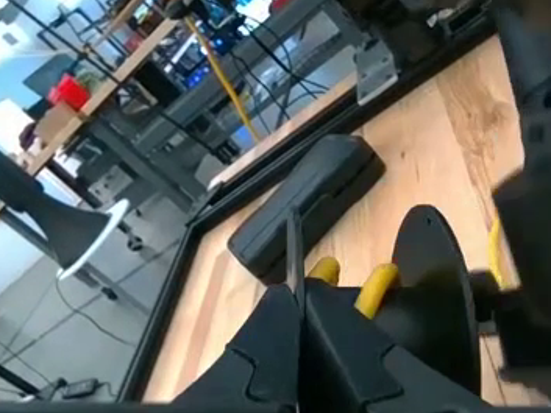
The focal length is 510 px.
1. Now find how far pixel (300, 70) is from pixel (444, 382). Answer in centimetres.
225.5 centimetres
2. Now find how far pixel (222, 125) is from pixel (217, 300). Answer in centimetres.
246.1 centimetres
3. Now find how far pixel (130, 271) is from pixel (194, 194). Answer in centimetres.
117.9 centimetres
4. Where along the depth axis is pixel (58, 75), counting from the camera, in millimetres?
4287 millimetres
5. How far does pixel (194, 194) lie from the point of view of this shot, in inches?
109.3 inches
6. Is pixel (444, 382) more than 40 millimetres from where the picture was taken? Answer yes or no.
yes
